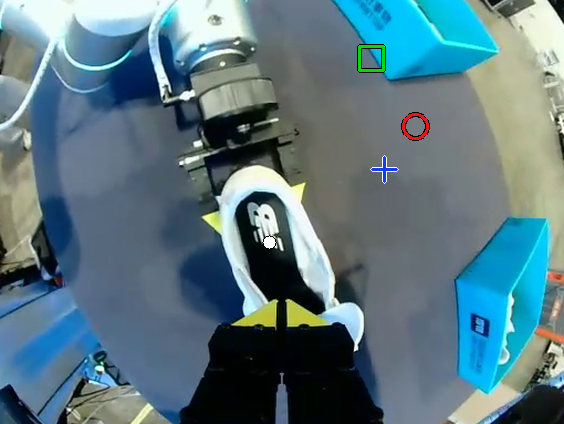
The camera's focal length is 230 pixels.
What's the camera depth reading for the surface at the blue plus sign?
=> Around 331 mm.
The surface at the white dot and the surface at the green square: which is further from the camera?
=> The surface at the green square.
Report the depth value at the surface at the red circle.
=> Around 344 mm.
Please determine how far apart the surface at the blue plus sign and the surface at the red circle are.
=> Around 117 mm.
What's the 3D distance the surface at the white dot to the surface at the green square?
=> Around 362 mm.
